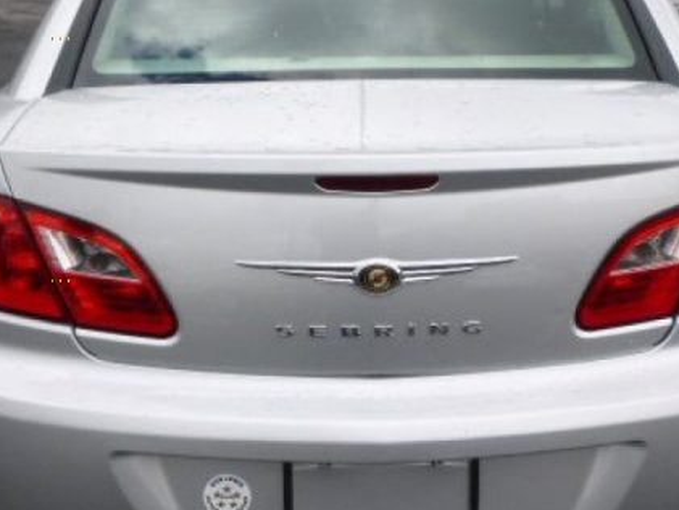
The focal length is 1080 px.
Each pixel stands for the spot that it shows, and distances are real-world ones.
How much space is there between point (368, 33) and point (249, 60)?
31cm

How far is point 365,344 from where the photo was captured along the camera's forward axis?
1942 mm

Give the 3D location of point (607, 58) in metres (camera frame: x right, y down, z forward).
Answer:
(0.65, -0.47, 2.57)

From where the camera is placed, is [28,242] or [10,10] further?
[10,10]

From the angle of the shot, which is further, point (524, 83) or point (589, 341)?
point (524, 83)

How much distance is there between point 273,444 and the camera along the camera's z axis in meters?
1.91

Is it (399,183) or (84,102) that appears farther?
(84,102)

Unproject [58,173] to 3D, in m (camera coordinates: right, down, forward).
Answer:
(-0.51, -0.15, 1.99)

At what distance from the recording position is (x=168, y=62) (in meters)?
2.58

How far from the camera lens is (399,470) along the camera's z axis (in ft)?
6.36

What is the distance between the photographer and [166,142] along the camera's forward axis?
2.02 m

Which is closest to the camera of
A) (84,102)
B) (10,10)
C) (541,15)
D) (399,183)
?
(399,183)

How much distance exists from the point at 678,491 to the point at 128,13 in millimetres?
1732

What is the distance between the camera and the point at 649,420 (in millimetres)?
1941

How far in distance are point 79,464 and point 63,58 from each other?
1047 mm

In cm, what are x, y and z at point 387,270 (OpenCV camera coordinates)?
(9, 3, 190)

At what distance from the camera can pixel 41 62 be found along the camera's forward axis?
8.44 ft

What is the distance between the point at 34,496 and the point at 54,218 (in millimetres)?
514

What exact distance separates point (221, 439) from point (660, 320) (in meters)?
0.84

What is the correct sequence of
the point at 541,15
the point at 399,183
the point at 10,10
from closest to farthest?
1. the point at 399,183
2. the point at 541,15
3. the point at 10,10

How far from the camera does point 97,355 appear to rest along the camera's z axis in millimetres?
2038

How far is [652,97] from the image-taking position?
2282mm

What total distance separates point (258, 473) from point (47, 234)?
1.93 ft
